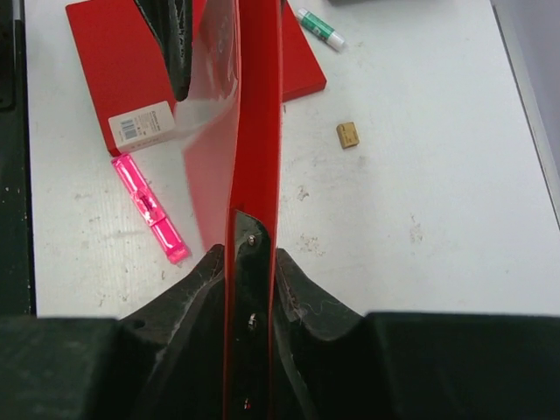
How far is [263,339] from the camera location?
9.6 centimetres

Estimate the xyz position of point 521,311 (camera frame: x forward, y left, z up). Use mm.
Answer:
(519, -318, -135)

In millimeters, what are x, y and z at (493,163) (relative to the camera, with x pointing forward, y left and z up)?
(557, -303, 67)

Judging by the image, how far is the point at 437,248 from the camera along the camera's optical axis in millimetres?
522

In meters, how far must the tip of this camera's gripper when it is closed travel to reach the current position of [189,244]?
0.348

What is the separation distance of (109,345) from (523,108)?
0.689 m

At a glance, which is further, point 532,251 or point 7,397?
point 532,251

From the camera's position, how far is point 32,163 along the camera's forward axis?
0.473m

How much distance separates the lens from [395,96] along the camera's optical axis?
0.559 m

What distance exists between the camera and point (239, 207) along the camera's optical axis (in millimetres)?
98

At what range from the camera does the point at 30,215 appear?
1.525 feet

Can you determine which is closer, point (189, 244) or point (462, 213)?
point (189, 244)

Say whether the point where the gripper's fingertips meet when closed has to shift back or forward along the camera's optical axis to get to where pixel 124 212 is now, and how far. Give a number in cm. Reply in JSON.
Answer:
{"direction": "forward", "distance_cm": 32.9}

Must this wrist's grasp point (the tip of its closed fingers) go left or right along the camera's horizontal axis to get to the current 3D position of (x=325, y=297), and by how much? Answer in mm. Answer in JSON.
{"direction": "right", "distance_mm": 24}

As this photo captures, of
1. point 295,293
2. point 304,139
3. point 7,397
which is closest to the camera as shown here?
point 7,397

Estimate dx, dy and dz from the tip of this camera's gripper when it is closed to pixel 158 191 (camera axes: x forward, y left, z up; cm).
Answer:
(34.0, 14.6, 4.3)

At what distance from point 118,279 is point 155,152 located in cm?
17.1

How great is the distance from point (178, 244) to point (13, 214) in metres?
0.214

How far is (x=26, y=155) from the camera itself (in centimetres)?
47.7

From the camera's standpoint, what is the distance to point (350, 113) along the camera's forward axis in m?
0.545

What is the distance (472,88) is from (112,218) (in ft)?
1.788

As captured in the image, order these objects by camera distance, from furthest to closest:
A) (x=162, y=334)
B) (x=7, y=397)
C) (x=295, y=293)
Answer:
(x=295, y=293)
(x=162, y=334)
(x=7, y=397)

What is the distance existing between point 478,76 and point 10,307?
714 millimetres

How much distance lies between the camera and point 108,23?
20.21 inches

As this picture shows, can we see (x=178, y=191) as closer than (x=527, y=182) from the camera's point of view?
Yes

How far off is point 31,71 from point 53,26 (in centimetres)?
7.5

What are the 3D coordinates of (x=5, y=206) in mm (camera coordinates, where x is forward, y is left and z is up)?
(457, 349, 4)
